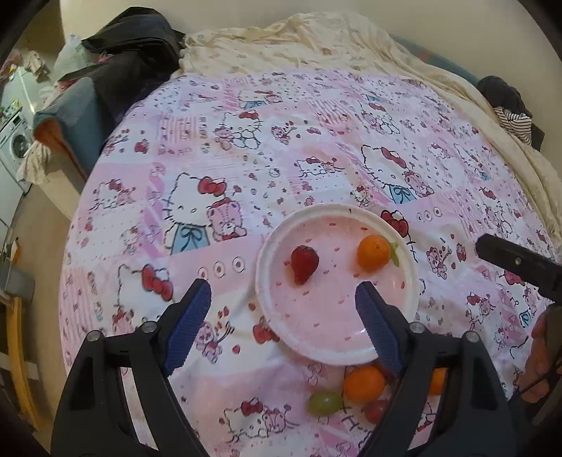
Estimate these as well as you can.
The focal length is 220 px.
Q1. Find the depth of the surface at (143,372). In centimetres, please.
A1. about 4.6 cm

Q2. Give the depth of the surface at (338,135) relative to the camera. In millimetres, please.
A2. about 389 mm

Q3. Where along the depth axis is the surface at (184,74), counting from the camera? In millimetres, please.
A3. about 527 mm

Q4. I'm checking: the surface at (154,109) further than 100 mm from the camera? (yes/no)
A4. yes

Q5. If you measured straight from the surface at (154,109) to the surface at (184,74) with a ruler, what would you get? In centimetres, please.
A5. about 32.1 cm

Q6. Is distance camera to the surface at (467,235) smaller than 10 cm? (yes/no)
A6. no

